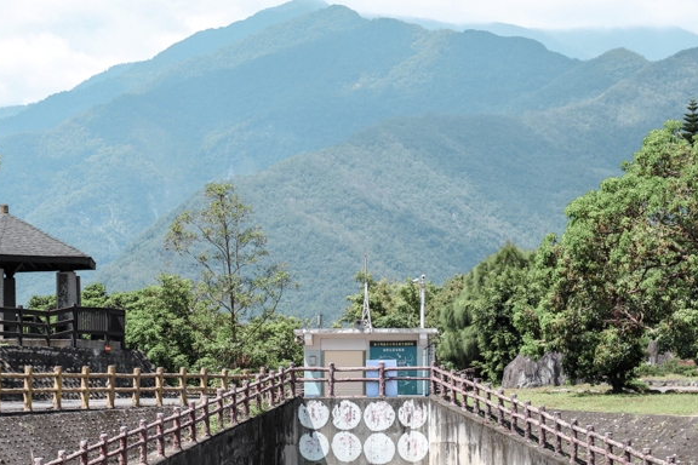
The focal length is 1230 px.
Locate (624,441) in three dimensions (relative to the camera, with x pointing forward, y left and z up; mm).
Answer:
(28555, -6482, -4912)

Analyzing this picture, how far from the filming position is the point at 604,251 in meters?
43.4

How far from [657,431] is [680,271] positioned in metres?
15.2

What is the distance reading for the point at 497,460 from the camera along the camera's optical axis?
30199 millimetres

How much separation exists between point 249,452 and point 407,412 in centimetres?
489

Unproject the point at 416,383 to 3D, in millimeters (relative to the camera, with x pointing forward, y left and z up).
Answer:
(40887, -2247, -5041)

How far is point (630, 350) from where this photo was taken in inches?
1694

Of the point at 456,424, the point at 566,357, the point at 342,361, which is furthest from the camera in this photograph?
the point at 566,357

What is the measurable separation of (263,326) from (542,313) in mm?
24530

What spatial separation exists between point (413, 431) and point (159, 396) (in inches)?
282

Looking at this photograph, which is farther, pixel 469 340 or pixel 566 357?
pixel 469 340

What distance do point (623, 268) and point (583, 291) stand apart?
5.61ft

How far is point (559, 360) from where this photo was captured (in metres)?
75.7

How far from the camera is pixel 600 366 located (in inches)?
1708

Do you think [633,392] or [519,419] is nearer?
[519,419]

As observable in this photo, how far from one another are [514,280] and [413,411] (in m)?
41.4

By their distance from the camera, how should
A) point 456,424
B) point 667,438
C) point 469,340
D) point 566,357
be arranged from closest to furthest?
point 667,438
point 456,424
point 566,357
point 469,340

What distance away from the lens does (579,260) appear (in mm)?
43336

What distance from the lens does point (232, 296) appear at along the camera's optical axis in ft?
220

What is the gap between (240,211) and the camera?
67991 millimetres

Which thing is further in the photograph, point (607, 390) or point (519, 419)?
point (607, 390)

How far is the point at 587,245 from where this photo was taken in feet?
141

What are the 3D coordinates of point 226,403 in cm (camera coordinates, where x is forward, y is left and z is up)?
(3185, 319, -445)
